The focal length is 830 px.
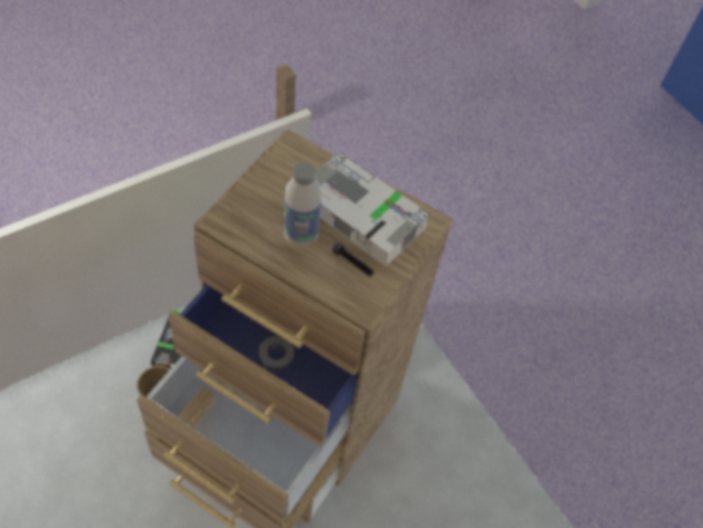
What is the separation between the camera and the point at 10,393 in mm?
1714

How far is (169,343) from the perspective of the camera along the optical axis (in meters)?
1.706

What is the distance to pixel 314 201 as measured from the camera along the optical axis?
3.690ft

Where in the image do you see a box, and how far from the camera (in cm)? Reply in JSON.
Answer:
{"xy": [368, 210], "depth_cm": 120.9}

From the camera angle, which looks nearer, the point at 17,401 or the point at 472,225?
the point at 17,401

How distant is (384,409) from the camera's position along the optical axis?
166.8cm

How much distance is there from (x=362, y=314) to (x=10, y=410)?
93.4cm

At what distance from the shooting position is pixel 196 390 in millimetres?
1472

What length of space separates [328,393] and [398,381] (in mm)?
314

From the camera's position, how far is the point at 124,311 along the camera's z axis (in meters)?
2.179

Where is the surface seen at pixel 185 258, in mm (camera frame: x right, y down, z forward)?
(-433, -14, 2148)

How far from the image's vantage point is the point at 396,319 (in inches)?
49.68

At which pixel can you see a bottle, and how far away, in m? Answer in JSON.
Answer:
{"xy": [303, 207], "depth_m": 1.126}

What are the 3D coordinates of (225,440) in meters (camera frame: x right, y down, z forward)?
(-0.217, 0.305, 1.425)

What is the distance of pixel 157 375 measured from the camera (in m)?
1.697

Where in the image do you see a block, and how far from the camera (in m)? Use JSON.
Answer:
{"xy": [197, 407], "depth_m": 1.421}

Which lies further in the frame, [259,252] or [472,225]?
[472,225]

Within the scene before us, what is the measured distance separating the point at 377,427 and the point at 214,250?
2.261ft

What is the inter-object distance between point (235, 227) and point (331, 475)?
59.3cm

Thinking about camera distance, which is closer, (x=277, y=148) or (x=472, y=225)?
(x=277, y=148)
